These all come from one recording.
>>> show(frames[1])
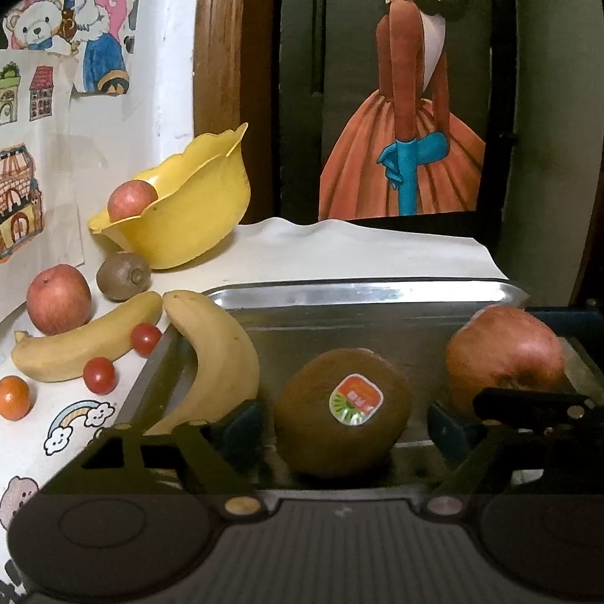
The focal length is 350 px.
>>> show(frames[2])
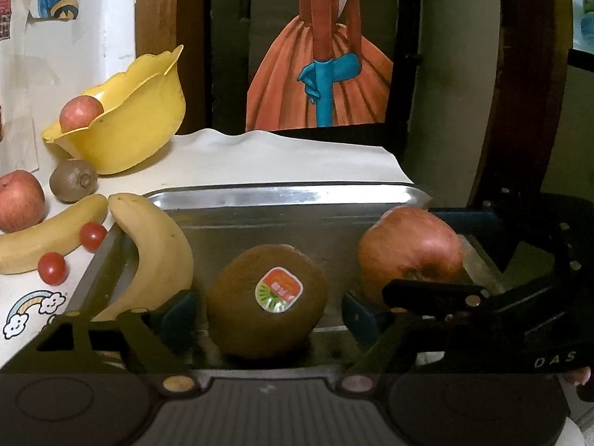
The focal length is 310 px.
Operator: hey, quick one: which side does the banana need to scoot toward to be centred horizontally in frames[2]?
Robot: right
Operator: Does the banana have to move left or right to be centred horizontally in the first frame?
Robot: right
